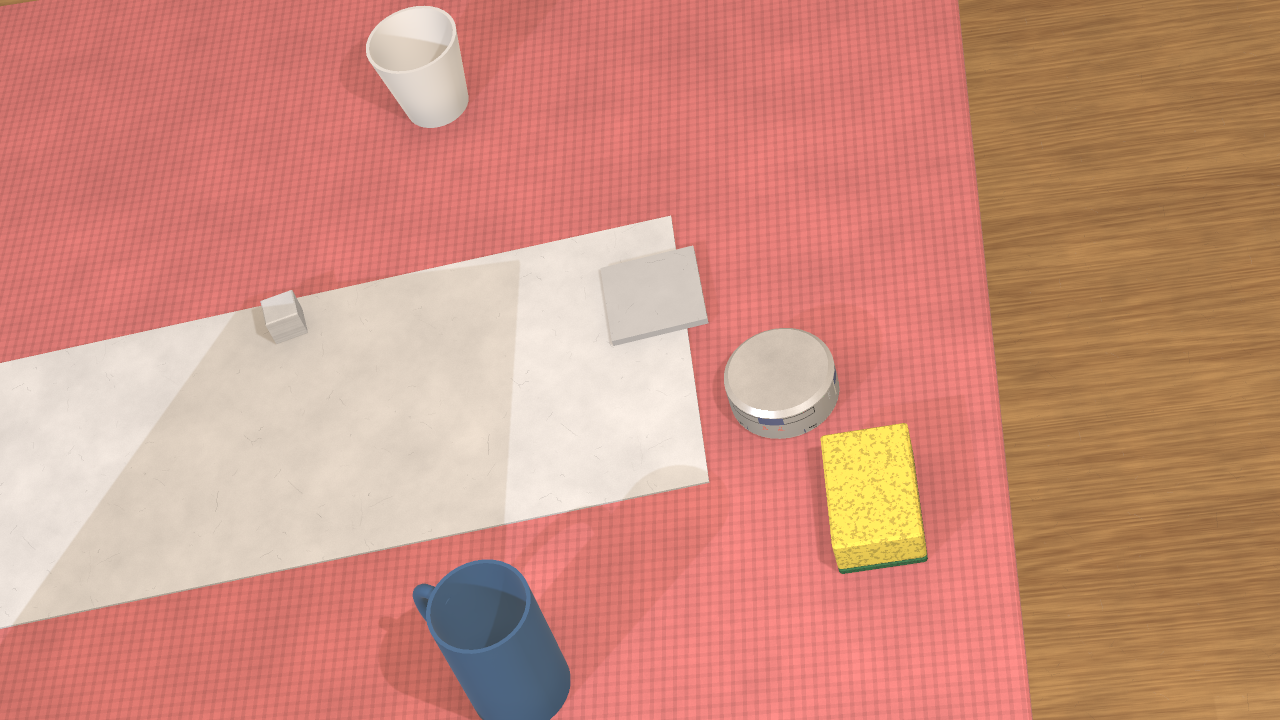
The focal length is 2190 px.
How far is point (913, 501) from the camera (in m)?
1.563
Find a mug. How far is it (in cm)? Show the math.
Pixel: (484, 619)
Opposite edges: (451, 668), (545, 621)
Size in the image = √((545 − 451)² + (668 − 621)²) = 105 px
Actual size ≈ 7.1 cm
Depth = focal length × actual size ÷ size in the image = 2190 × 7.1 ÷ 105 = 148.1 cm
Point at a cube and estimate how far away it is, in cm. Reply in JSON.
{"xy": [284, 317], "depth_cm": 181.0}
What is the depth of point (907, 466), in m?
1.582
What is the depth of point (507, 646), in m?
1.479
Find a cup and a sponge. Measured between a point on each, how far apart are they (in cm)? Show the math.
Cup: at (421, 64), depth ≈ 196.3 cm
Sponge: at (873, 499), depth ≈ 157.1 cm
Difference across the image ≈ 51.4 cm
Depth difference = 196.3 − 157.1 = 39.2 cm
Total distance = √(difference across the image² + depth difference²) = √(51.4² + 39.2²) = 64.6 cm
